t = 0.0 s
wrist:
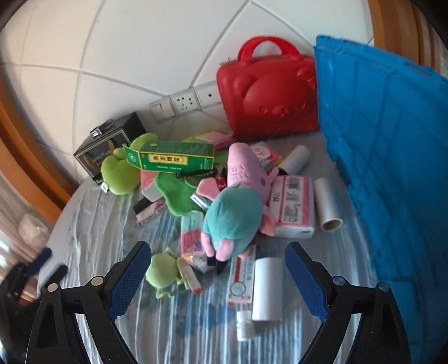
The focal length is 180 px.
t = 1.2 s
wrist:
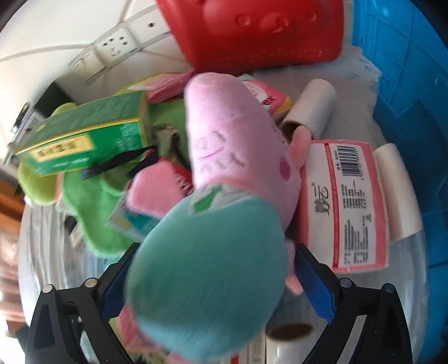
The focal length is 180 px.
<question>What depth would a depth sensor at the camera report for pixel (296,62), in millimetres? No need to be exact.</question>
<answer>242 mm</answer>
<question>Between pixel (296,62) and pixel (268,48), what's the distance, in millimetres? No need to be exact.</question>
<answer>70 mm</answer>
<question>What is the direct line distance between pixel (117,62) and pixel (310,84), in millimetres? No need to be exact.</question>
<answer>380 mm</answer>
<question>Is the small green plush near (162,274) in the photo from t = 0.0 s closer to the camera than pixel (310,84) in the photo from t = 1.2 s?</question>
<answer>nope</answer>
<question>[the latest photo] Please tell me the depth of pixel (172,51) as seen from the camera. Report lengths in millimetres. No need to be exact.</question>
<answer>301 mm</answer>
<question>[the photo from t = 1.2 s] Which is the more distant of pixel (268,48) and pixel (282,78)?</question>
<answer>pixel (282,78)</answer>
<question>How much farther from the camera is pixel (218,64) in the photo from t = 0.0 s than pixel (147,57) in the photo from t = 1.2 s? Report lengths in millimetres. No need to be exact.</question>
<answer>173 mm</answer>
